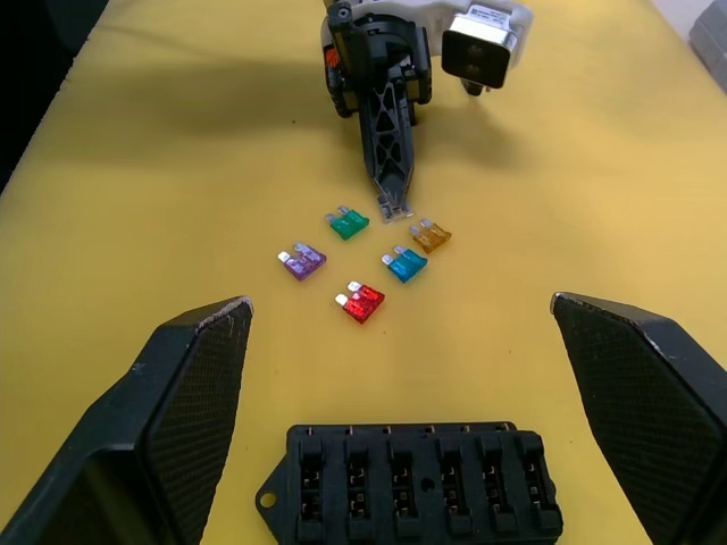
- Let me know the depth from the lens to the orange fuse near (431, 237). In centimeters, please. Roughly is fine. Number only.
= 23
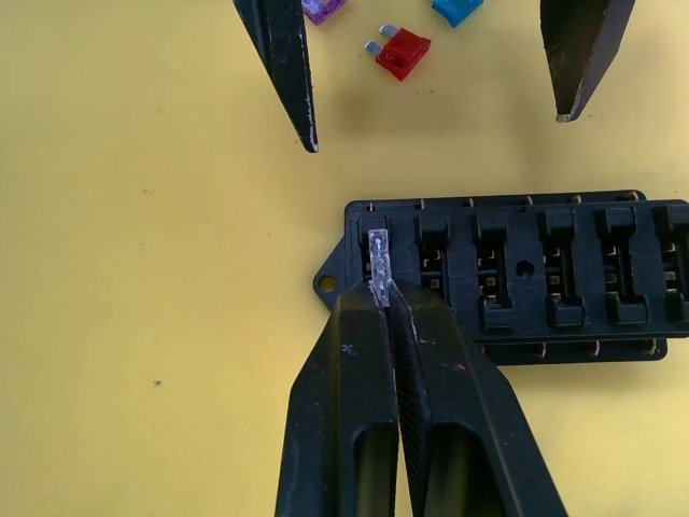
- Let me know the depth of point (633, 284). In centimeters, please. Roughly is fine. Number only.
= 10
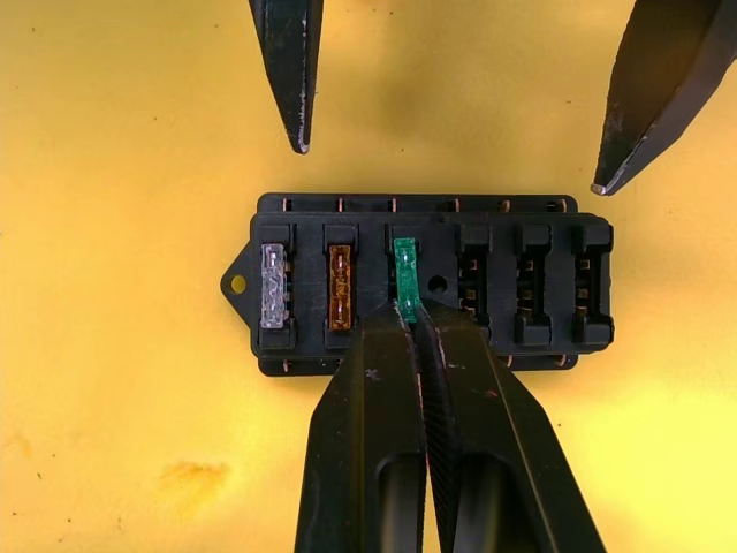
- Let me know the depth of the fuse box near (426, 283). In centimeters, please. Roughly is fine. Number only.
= 12
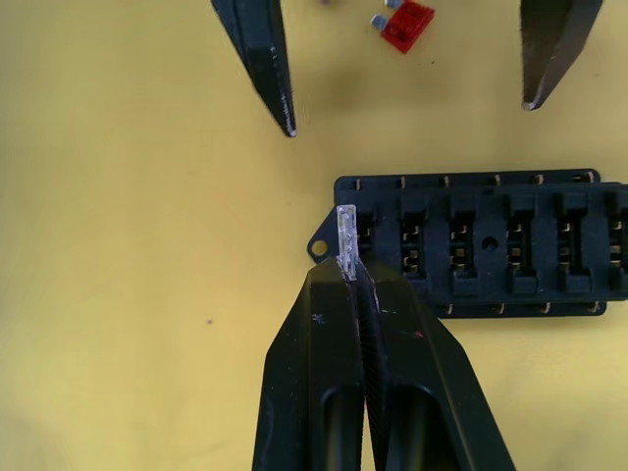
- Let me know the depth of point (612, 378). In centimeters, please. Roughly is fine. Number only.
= 13
